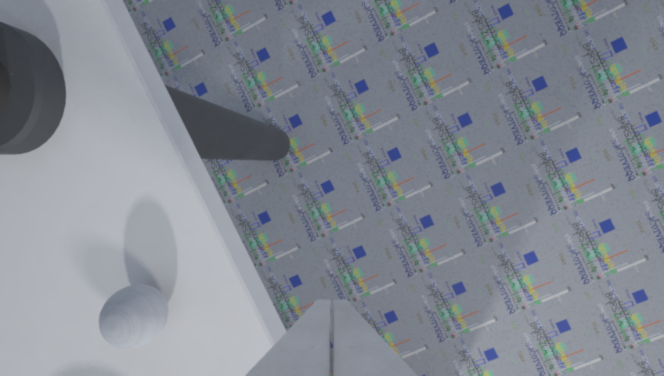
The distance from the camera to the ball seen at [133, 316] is 8.3 inches.
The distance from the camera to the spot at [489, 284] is 35.5 inches.
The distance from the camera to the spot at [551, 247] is 34.6 inches.
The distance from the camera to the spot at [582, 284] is 34.5 inches.
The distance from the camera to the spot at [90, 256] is 9.8 inches.
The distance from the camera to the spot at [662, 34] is 32.1 inches.
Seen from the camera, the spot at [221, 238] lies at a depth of 9.4 inches.
